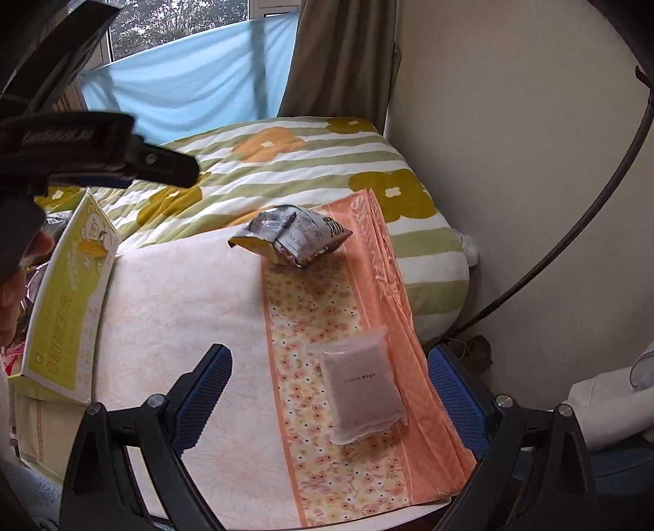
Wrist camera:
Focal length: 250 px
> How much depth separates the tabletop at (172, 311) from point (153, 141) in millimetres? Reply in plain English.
I'd say 765 millimetres.
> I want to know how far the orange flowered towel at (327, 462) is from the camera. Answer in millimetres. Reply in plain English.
It's about 186 millimetres away.
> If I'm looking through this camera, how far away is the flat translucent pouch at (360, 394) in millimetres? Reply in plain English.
It's about 202 millimetres away.
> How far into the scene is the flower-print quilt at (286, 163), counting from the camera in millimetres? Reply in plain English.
Looks like 731 millimetres.
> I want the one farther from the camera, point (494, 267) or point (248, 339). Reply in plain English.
Probably point (494, 267).
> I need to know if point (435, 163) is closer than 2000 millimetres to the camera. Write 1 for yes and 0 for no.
1
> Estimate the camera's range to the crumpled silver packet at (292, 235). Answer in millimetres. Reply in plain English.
I'd estimate 247 millimetres.
